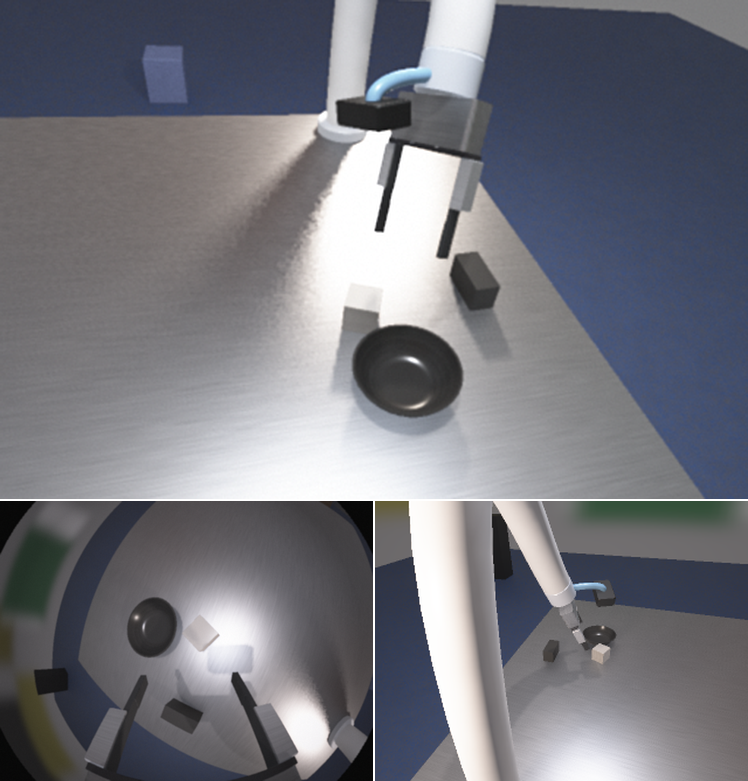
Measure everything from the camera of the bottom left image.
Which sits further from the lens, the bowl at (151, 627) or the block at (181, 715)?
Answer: The bowl
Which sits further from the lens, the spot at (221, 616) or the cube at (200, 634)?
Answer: The spot at (221, 616)
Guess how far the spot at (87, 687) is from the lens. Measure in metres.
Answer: 1.609 metres
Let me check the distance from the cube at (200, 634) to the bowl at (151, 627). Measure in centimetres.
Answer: 11.1 centimetres
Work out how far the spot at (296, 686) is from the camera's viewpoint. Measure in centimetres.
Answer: 15.5 centimetres
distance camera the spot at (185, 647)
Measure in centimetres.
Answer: 22.3 centimetres
